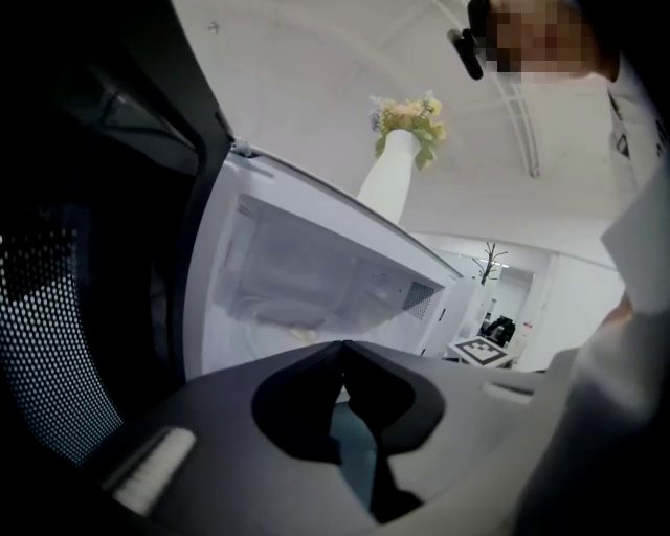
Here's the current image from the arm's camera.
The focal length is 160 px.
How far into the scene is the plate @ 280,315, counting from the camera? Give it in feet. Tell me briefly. Somewhere near 1.0 ft.
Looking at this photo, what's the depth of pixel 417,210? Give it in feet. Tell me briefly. Approximately 10.4 ft.
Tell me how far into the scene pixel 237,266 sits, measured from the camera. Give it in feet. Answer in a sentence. I'd estimate 1.0 ft.
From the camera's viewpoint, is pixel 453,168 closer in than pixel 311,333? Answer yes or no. No
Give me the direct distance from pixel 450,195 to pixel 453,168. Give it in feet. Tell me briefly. Around 2.0 ft, point to point.
